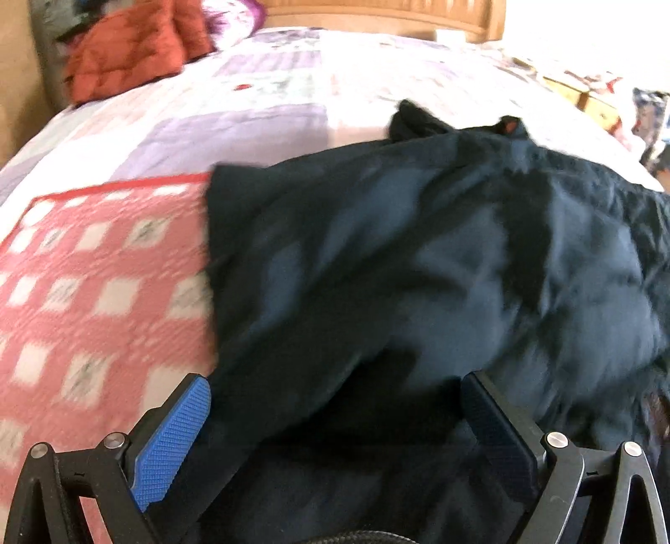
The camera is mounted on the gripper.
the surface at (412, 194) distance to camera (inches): 6
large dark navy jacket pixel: (418, 268)
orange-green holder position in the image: no orange-green holder visible
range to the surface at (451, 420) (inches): 4
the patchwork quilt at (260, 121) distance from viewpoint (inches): 13
